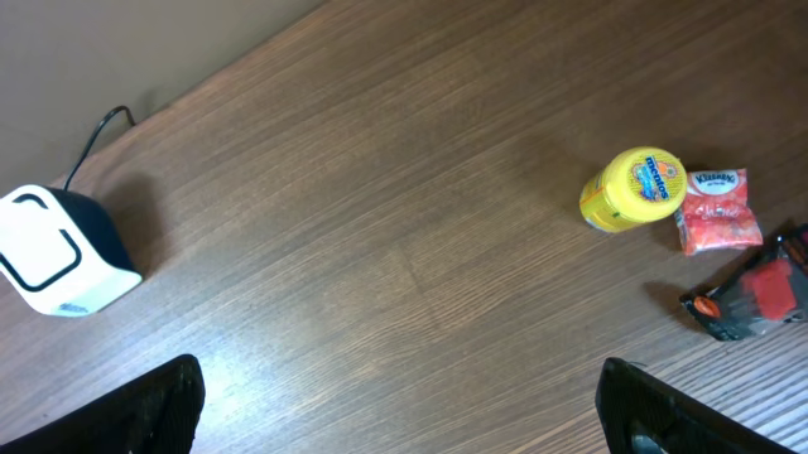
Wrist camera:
<question>The can seen at [633, 194], left of the hand or right of it?</question>
<answer>Right.</answer>
<question>Can you see if the white scanner seen at [66, 264] is left of the fingertips?</question>
<answer>Yes.</answer>
<question>What's the approach distance from the fingertips to the can seen at [633, 194]? Report lengths in m.</question>
<answer>Around 0.217 m.</answer>
<question>Tell me how far into the scene the white scanner seen at [66, 264] sits, measured from the camera. Report lengths in m.</question>
<answer>Around 0.396 m.</answer>
